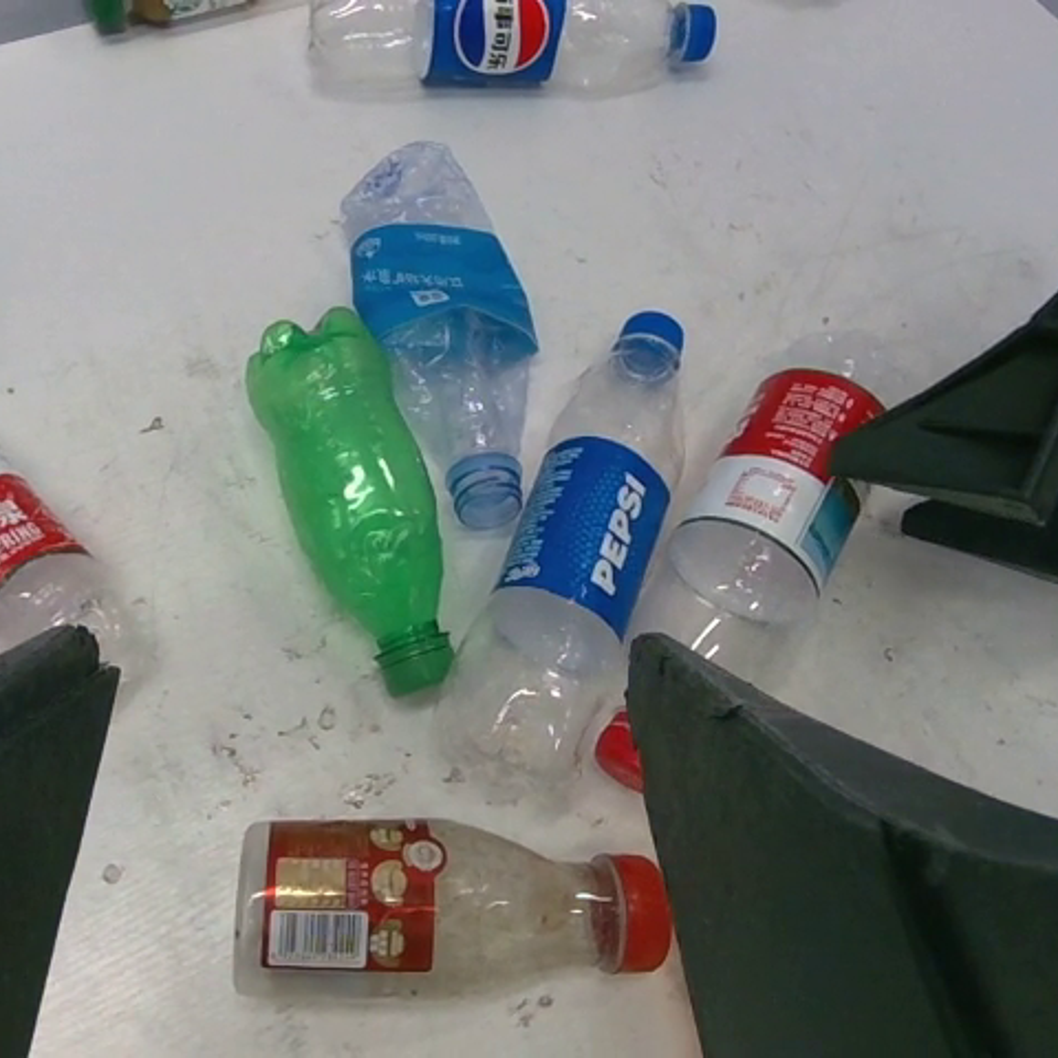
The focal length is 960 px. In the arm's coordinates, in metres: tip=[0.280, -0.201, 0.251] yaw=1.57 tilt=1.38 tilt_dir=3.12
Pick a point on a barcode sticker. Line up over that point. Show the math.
Barcode sticker: pixel (318, 937)
Going straight down, the gripper lands at: (330, 857)
Error right in the image ≈ -0.003 m
Error up in the image ≈ -0.025 m
Image right, in the arm's axes = (cos(yaw), sin(yaw)) = (cos(1.57), sin(1.57)) = (0.001, 1.000)
Image up, in the arm's axes = (-sin(yaw), cos(yaw)) = (-1.000, 0.001)
Move = error right × image right + error up × image up = -0.003 × (0.001, 1.000) + (-0.025) × (-1.000, 0.001) = (0.025, -0.003) m
Target = tip + move = (0.280, -0.201) + (0.025, -0.003) = (0.305, -0.204) m
Length of the move = √(0.025² + (-0.003)²) = 0.025 m
Lined up already (within 0.02 m)? 0.025 ≥ 0.02, so no
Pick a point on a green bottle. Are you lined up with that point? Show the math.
Green bottle: pixel (318, 380)
Going straight down, the gripper lands at: (330, 857)
Error right in the image ≈ -0.012 m
Error up in the image ≈ 0.184 m
Image right, in the arm's axes = (cos(yaw), sin(yaw)) = (cos(1.57), sin(1.57)) = (0.001, 1.000)
Image up, in the arm's axes = (-sin(yaw), cos(yaw)) = (-1.000, 0.001)
Move = error right × image right + error up × image up = -0.012 × (0.001, 1.000) + 0.184 × (-1.000, 0.001) = (-0.184, -0.012) m
Target = tip + move = (0.280, -0.201) + (-0.184, -0.012) = (0.096, -0.213) m
Length of the move = √((-0.184)² + (-0.012)²) = 0.184 m
Lined up (within 0.02 m)? 0.184 ≥ 0.02, so no
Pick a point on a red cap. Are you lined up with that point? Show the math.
Red cap: pixel (635, 920)
Going straight down, the gripper lands at: (330, 857)
Error right in the image ≈ 0.105 m
Error up in the image ≈ -0.017 m
Image right, in the arm's axes = (cos(yaw), sin(yaw)) = (cos(1.57), sin(1.57)) = (0.001, 1.000)
Image up, in the arm's axes = (-sin(yaw), cos(yaw)) = (-1.000, 0.001)
Move = error right × image right + error up × image up = 0.105 × (0.001, 1.000) + (-0.017) × (-1.000, 0.001) = (0.017, 0.105) m
Target = tip + move = (0.280, -0.201) + (0.017, 0.105) = (0.297, -0.096) m
Length of the move = √(0.017² + 0.105²) = 0.106 m
Lined up (within 0.02 m)? 0.106 ≥ 0.02, so no
